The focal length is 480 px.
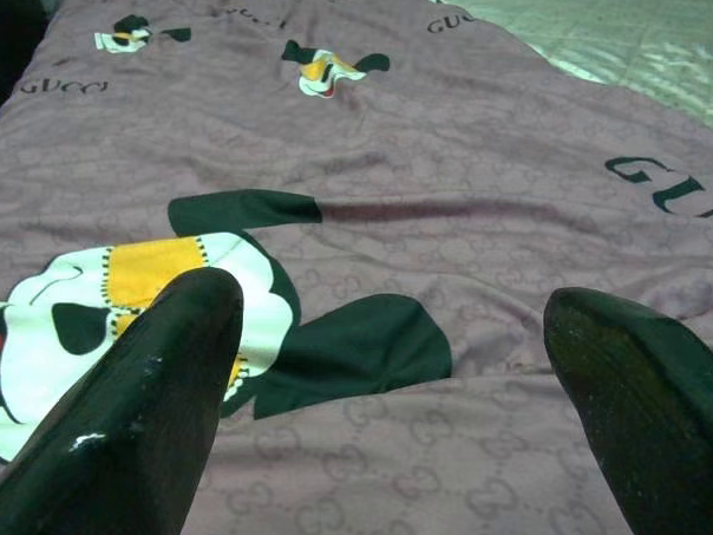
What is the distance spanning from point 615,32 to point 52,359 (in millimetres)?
802

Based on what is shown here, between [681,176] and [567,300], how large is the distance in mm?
335

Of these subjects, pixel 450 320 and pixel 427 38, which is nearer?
pixel 450 320

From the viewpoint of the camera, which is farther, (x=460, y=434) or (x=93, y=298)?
(x=93, y=298)

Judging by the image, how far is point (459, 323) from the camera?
249 mm

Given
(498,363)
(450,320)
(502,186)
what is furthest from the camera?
(502,186)

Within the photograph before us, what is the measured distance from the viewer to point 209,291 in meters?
0.087

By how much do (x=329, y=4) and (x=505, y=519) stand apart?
0.777m

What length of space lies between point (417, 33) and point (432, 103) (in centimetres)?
22.0

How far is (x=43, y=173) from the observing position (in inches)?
16.07

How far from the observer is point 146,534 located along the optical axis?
0.063 metres

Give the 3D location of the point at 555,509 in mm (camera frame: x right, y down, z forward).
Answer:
(66, 80, 158)

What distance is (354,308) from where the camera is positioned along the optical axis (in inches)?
10.19

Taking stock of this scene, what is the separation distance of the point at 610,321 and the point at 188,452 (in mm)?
69

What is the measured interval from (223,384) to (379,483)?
0.337 ft

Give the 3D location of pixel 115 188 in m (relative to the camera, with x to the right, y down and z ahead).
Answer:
(-0.191, -0.062, 0.382)

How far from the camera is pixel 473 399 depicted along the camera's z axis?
0.195 meters

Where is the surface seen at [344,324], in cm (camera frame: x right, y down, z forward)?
(-0.7, 3.0, 25.1)

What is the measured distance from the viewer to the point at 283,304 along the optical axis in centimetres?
26.8

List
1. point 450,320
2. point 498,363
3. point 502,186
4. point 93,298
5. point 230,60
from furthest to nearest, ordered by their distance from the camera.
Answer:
1. point 230,60
2. point 502,186
3. point 93,298
4. point 450,320
5. point 498,363

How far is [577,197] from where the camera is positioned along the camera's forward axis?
34.2cm

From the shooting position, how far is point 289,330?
25.2 cm

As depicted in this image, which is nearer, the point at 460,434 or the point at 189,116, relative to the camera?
the point at 460,434
